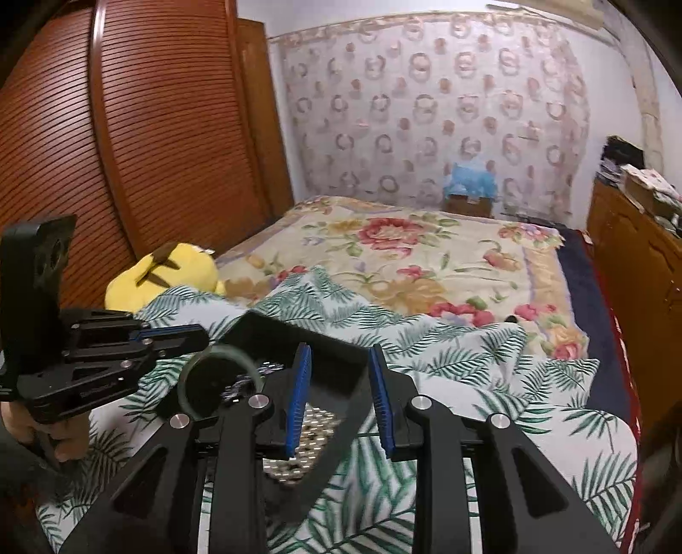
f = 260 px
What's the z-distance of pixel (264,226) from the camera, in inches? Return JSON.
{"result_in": 50.5}
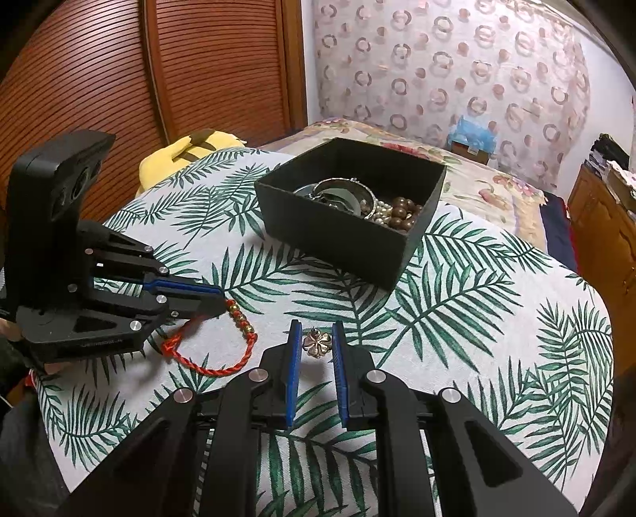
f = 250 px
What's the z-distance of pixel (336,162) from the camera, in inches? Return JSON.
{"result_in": 10.2}
